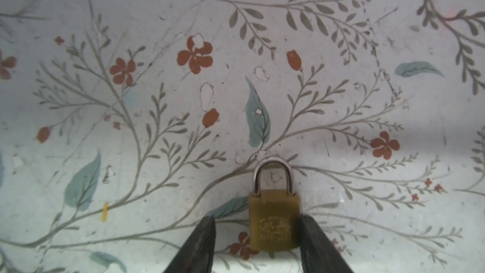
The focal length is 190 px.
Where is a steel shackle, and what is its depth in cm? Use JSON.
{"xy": [270, 160], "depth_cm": 9.8}
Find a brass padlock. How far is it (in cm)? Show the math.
Location: (274, 205)
Opposite edges: (248, 204), (299, 204)
Apparent span = 299 − 248 = 51 px
Real span ≈ 2.5 cm
Depth = focal length × real span / apparent span = 190 × 2.5 / 51 = 9.3 cm
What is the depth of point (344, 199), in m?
0.10
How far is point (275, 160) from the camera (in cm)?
9.8
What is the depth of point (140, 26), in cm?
9.1
